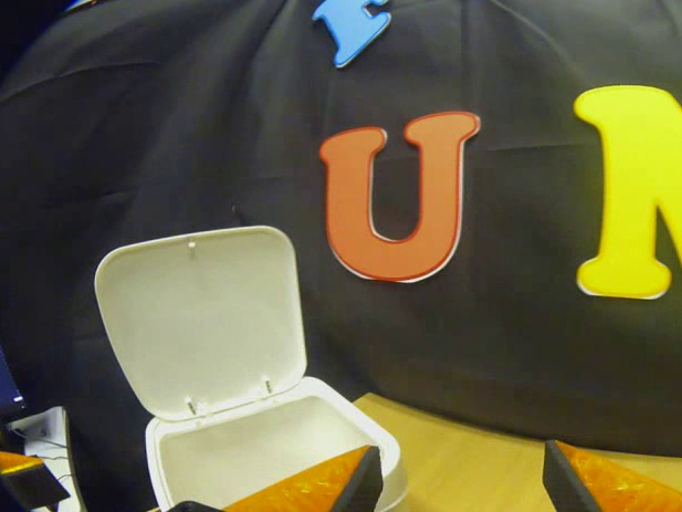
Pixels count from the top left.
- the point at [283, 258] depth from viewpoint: 36.1 centimeters
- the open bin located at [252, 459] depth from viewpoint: 34.6 centimeters
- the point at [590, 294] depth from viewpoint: 37.5 centimeters
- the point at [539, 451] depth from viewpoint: 46.3 centimeters
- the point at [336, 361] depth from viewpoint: 78.0 centimeters
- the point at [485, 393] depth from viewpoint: 52.0 centimeters
